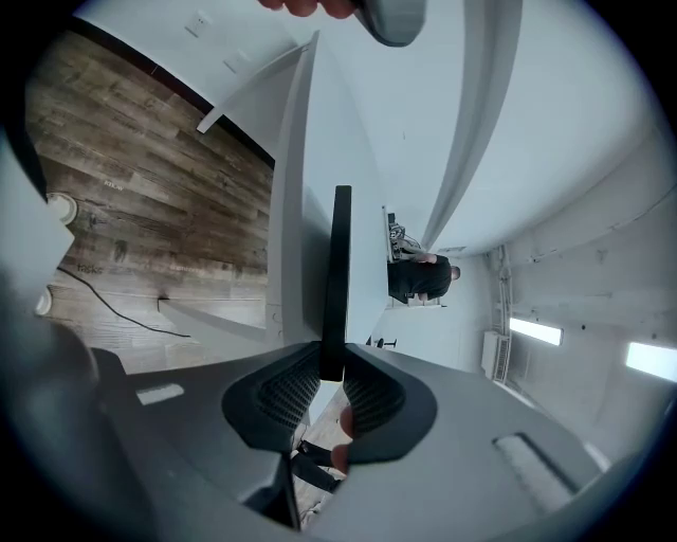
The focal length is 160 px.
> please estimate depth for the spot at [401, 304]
3.37 m.
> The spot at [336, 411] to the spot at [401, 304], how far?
2.45 m.
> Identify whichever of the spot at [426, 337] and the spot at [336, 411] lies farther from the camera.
The spot at [426, 337].
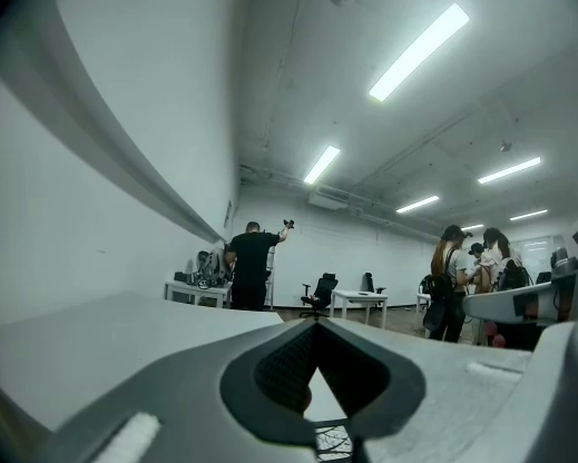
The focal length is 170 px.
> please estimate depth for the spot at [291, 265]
3.96 m.
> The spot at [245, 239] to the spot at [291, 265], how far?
2.34 m.
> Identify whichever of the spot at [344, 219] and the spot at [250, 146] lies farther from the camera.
The spot at [344, 219].
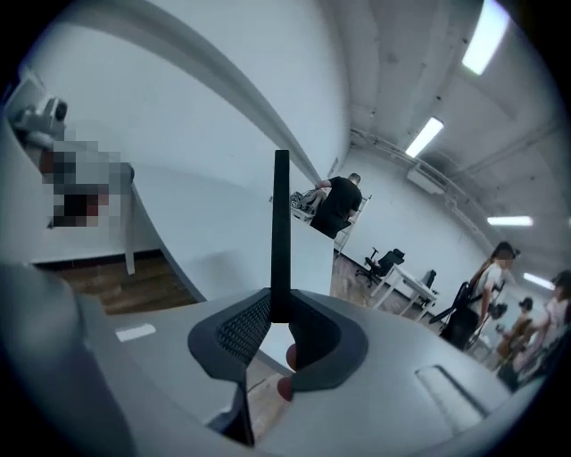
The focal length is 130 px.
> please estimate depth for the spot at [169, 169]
0.64 m.
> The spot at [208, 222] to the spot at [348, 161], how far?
4.05 m.
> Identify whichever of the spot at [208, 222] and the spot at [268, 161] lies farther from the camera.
The spot at [268, 161].
